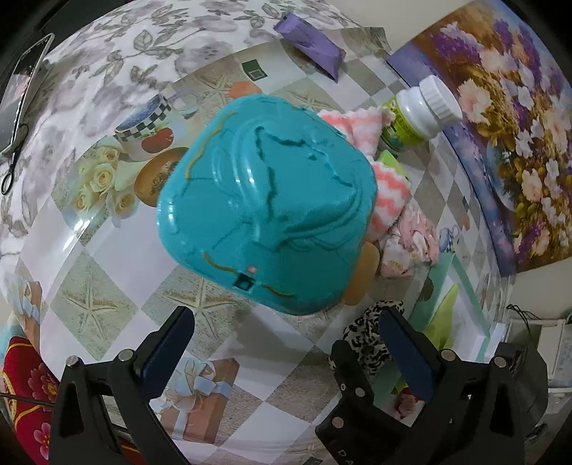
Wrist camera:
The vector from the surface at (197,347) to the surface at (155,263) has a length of sixty-seven millimetres.
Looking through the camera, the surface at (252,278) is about seventy-one millimetres away.
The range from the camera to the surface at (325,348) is one hundred seventy-five millimetres.
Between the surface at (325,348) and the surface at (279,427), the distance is ninety-one millimetres.
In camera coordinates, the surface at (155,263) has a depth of one hundred thirty-three millimetres.
